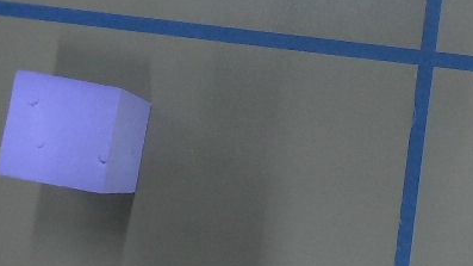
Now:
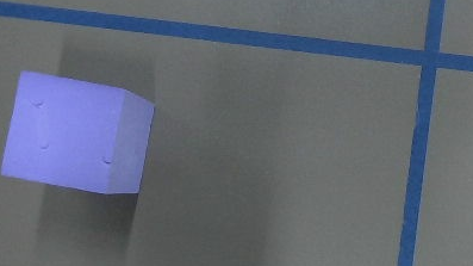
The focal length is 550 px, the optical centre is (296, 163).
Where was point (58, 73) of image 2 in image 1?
[54, 72]
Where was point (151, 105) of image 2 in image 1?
[148, 104]
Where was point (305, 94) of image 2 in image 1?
[302, 94]
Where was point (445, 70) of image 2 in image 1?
[441, 70]
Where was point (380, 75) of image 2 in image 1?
[377, 74]
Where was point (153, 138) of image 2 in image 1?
[149, 138]
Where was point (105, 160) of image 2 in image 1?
[101, 159]
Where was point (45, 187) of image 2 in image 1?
[41, 187]
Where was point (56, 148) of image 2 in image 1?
[52, 147]
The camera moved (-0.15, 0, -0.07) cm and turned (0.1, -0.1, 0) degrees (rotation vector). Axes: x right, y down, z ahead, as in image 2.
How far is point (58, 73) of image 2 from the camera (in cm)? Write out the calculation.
Same point in image 1: (54, 72)
Lens distortion: small
Without the rotation = (54, 72) rotated by (-0.1, 0.1, 0) degrees = (55, 73)
Parallax in x = 55 - 58 = -3 px, too small to triangulate
Depth by eye ≈ 37.5 cm
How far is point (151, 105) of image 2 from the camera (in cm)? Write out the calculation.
Same point in image 1: (148, 104)
Lens distortion: small
Without the rotation = (148, 104) rotated by (-0.1, 0.1, 0) degrees = (149, 105)
Parallax in x = 149 - 151 = -2 px, too small to triangulate
Depth by eye ≈ 36.5 cm
